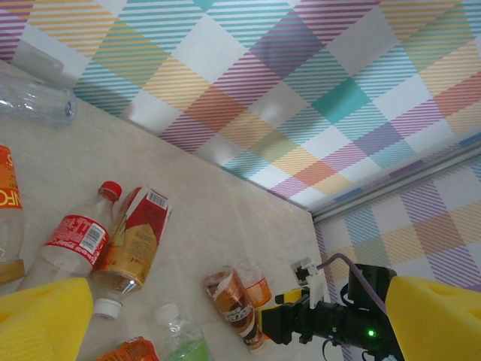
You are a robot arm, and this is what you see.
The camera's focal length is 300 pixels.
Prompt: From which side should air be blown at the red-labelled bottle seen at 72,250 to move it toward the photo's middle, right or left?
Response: left

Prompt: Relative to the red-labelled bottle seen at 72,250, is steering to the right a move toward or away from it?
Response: away from

